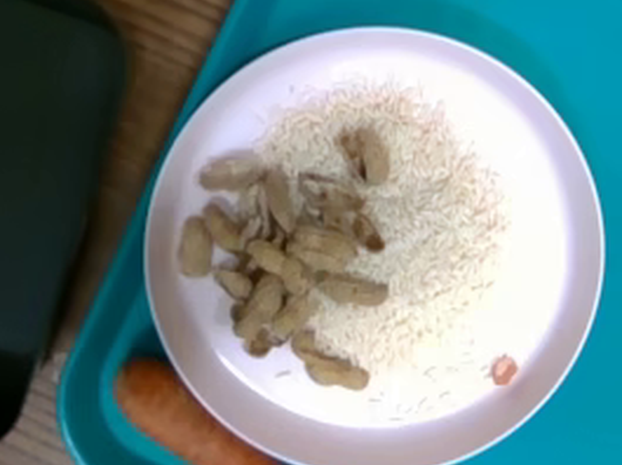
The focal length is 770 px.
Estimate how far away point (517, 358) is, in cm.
32.7
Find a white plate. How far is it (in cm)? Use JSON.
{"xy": [301, 419], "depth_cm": 33.2}
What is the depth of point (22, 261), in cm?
32.6
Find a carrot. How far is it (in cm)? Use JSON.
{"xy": [160, 405], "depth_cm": 31.2}
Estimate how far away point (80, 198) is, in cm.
32.2
